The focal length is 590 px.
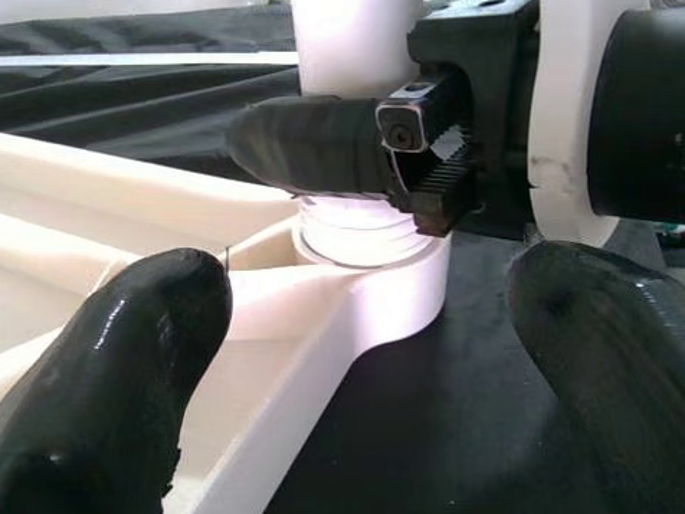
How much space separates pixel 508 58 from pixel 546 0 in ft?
0.04

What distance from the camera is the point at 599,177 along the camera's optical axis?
0.11 m

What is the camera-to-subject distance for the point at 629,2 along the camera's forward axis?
108 millimetres

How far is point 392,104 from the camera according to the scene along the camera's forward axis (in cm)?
10.8

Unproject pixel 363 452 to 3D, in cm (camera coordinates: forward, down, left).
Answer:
(17.0, 5.7, -0.6)

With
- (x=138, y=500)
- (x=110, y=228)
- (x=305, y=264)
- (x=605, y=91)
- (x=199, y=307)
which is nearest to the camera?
(x=138, y=500)

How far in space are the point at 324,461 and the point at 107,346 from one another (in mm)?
117

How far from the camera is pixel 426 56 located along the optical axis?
4.74 inches

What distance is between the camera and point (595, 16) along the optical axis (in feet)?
0.33

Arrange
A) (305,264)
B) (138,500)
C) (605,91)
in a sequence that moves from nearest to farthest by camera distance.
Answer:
1. (138,500)
2. (605,91)
3. (305,264)

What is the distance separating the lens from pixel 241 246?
0.20 meters

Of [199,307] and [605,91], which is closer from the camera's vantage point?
[199,307]

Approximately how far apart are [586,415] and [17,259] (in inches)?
8.81

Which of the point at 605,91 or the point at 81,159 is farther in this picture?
the point at 81,159

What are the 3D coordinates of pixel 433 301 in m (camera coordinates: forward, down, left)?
(0.199, 0.015, -0.031)

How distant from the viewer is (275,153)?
0.467 ft

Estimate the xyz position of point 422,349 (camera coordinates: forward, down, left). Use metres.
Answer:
(0.198, 0.032, -0.027)

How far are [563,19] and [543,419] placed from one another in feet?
0.38

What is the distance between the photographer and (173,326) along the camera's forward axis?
7.7cm

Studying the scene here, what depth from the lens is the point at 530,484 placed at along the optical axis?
157mm

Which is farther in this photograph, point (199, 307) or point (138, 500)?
point (199, 307)

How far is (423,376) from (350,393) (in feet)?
0.08

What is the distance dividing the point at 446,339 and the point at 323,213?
68mm
